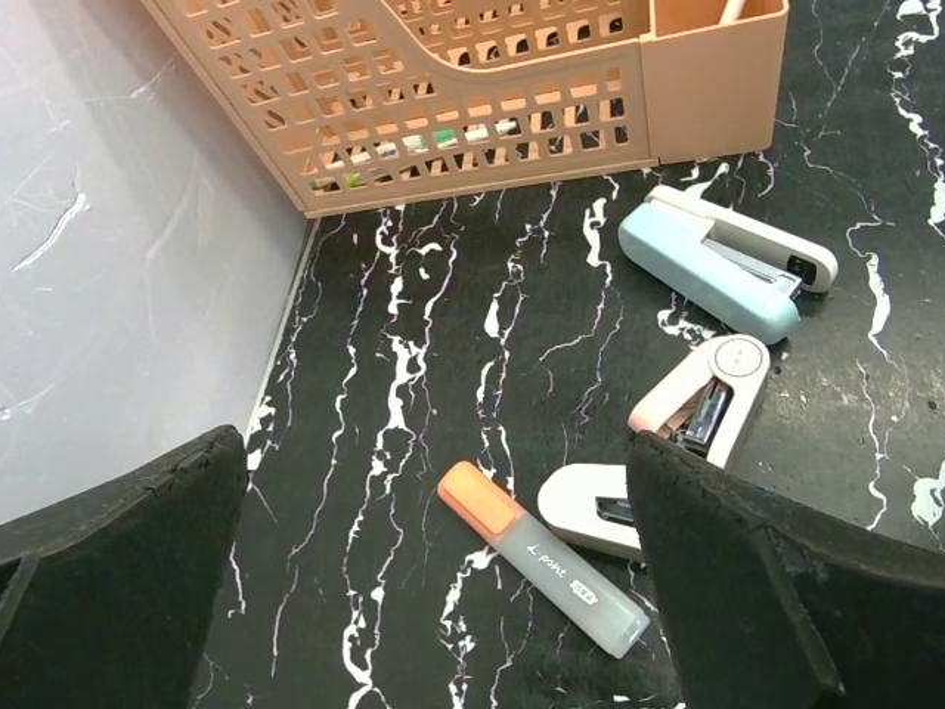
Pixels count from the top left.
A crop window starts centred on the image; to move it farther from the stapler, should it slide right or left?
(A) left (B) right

(A)

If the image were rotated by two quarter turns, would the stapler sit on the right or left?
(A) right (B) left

(B)

